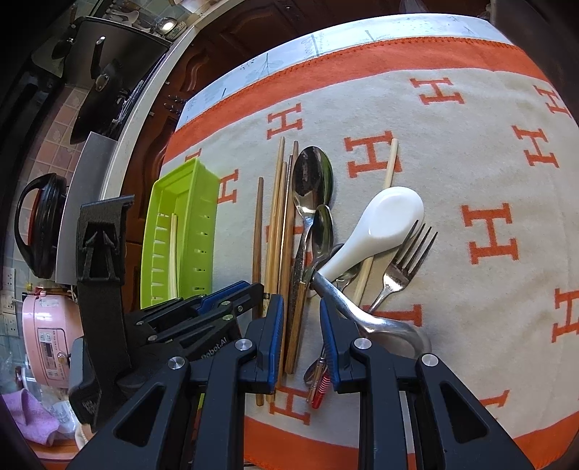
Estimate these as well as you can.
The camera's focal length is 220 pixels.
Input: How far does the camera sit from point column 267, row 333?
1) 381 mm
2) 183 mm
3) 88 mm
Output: 3)
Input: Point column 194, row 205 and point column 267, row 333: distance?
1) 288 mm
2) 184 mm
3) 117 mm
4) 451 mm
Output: 2)
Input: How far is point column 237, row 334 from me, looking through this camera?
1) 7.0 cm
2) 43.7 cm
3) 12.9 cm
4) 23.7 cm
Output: 3)
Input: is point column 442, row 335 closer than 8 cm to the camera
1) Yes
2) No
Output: 2)
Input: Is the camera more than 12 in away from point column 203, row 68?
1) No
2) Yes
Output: 2)
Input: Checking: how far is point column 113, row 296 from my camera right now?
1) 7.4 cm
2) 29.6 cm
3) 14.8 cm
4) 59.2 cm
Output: 1)
